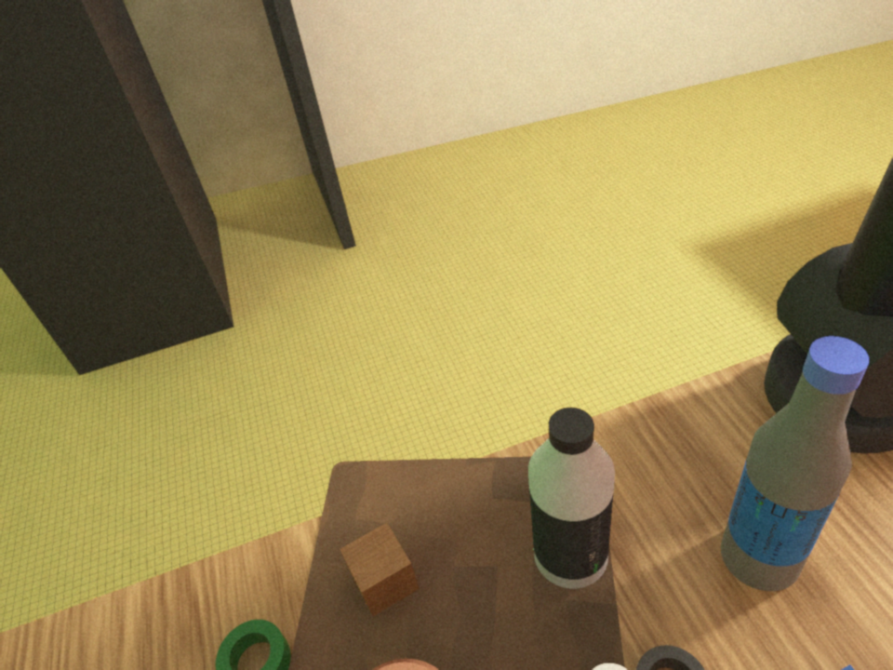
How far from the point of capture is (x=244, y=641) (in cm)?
53.1

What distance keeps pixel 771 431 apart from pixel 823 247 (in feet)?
5.788

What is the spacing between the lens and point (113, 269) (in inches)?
69.46

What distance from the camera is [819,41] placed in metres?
2.762

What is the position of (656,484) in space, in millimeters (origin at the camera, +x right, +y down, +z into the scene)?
(187, 133, 601)

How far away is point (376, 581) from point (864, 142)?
246.5 cm

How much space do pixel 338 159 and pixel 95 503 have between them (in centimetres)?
153.9

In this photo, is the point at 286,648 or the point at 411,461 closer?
the point at 286,648

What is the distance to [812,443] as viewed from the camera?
41.4 cm

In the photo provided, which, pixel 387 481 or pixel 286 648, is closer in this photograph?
pixel 286 648

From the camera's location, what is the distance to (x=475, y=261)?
209.0 centimetres

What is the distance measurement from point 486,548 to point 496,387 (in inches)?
44.70

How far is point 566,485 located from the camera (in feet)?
1.493

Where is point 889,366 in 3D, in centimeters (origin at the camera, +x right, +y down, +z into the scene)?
(34.7, 2.4, 52.6)

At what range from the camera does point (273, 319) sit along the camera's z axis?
2011mm

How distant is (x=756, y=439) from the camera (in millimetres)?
453

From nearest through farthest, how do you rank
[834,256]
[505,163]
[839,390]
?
[839,390] → [834,256] → [505,163]
